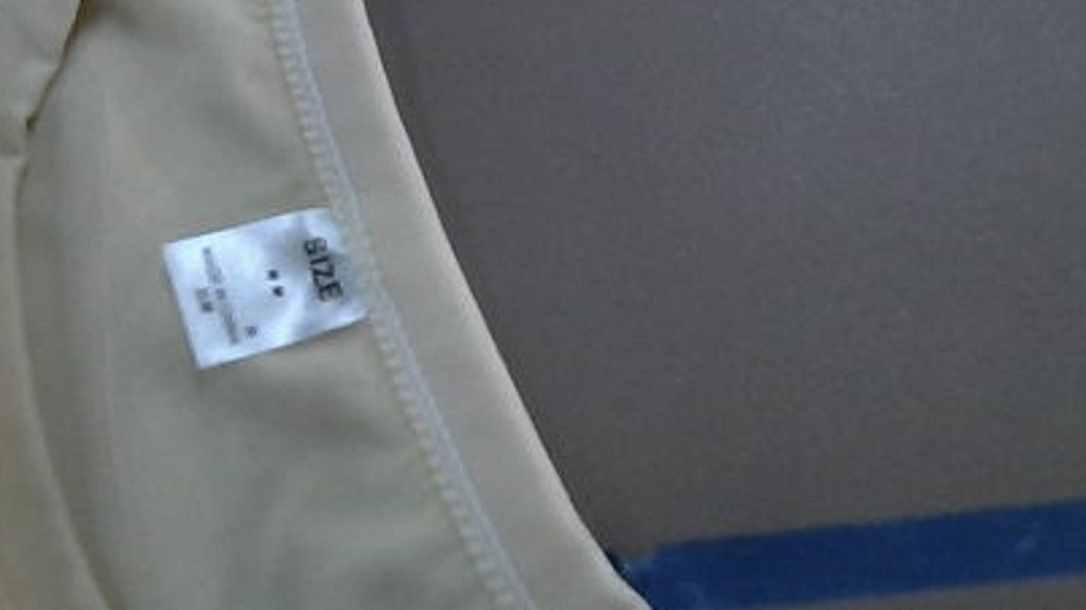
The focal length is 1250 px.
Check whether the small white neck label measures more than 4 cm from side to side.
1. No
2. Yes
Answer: 1. No
